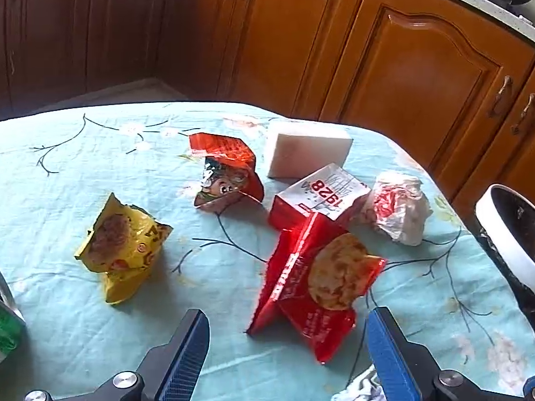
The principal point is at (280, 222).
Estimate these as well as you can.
pos of the white paper wad relative to cam, x right, y down, z forward, in centimeters
Answer: (9.6, -1.9, 27.6)
